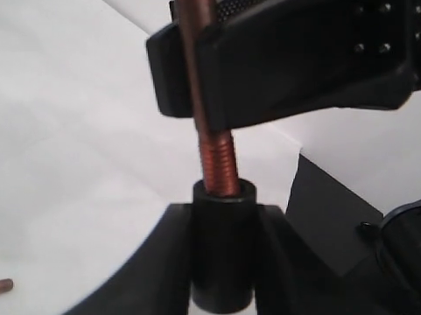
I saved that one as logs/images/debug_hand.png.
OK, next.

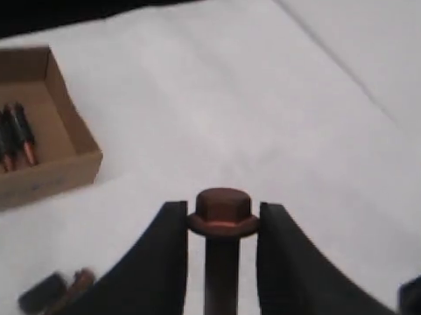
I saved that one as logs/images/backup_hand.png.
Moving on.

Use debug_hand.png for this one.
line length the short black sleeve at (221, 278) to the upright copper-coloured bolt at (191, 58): 5.3cm
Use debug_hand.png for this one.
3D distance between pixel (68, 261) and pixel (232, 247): 30.2cm
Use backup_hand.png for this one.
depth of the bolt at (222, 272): 12.2cm
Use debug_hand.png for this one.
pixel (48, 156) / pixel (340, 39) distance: 37.9cm
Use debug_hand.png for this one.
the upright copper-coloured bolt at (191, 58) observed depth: 9.7cm
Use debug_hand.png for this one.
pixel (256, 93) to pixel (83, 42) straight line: 58.1cm
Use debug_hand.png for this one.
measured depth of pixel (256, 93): 11.0cm
